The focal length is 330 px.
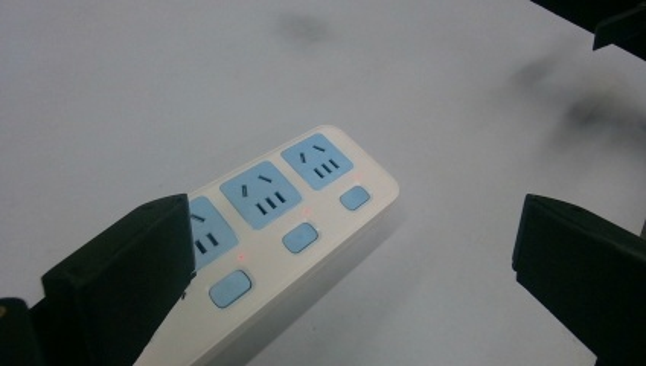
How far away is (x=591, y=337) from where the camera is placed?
6.8 centimetres

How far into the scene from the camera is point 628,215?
275mm

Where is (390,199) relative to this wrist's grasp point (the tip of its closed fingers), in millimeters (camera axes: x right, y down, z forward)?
(31, 2, 86)

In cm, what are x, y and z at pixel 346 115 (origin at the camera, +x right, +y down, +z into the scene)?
(1.9, -5.6, 27.5)

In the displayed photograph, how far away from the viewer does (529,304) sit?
0.210m

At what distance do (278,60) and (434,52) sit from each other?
0.176 metres

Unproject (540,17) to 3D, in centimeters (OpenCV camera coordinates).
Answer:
(30.7, -23.5, 46.5)

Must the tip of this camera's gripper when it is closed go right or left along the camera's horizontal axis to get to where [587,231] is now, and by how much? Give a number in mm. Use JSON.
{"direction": "right", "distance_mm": 46}

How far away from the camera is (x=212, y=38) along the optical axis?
0.971 feet

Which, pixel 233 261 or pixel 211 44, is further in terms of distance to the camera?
pixel 211 44

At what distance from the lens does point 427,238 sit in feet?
0.731

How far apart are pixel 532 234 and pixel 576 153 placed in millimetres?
297

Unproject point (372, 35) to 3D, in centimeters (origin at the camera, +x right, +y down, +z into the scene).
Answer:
(5.3, -15.7, 35.2)

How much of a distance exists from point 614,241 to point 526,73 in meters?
0.378

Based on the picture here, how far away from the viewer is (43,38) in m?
0.255

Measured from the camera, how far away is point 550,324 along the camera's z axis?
205 mm

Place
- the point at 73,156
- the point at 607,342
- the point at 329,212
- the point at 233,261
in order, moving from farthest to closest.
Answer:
the point at 73,156 → the point at 329,212 → the point at 233,261 → the point at 607,342

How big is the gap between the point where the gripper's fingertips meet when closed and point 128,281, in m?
0.070

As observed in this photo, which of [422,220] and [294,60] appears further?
[294,60]

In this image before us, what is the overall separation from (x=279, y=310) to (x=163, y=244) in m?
0.118

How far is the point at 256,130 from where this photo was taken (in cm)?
24.6

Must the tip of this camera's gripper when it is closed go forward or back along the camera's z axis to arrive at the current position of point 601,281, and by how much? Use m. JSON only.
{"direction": "back", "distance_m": 0.048}

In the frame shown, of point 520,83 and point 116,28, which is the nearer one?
point 116,28

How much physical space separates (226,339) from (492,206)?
208 mm

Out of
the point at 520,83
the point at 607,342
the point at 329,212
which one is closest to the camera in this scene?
the point at 607,342

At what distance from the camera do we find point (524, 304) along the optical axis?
0.686ft

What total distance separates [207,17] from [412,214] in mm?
260
